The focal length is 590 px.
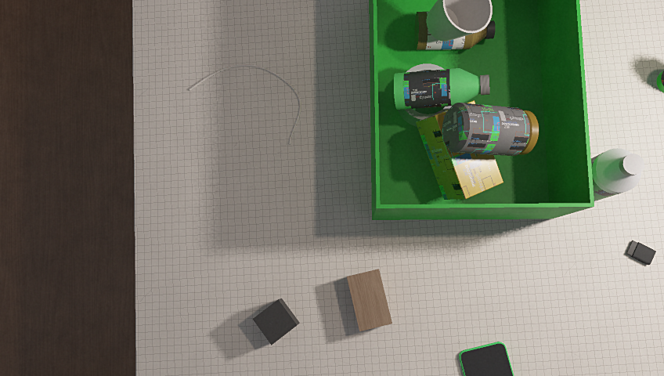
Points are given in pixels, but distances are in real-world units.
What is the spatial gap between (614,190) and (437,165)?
26.2 centimetres

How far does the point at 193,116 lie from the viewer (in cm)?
102.5

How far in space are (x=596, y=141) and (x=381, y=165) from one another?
36.5cm

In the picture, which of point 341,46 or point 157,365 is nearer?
point 157,365

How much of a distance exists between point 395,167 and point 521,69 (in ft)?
0.91

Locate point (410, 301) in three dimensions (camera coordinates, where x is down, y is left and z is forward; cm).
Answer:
(18.7, -12.9, 96.7)

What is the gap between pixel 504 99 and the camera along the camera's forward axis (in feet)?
3.31

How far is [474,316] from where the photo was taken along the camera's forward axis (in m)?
0.96

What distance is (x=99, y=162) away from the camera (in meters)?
1.96

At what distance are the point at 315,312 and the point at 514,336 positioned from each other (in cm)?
32.5

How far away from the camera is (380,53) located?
3.377 ft

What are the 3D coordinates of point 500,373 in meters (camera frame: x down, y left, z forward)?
(0.295, -0.268, 0.938)

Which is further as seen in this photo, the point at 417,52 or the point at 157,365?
the point at 417,52

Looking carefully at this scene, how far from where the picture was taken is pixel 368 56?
3.386 feet

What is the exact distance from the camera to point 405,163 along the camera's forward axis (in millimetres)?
999

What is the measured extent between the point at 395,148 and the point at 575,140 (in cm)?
28.6

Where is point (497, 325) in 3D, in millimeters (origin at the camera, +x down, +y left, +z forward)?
(223, -269, 957)

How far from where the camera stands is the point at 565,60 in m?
0.90

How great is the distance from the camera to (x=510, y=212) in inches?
34.76

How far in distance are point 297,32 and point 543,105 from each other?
1.453 feet
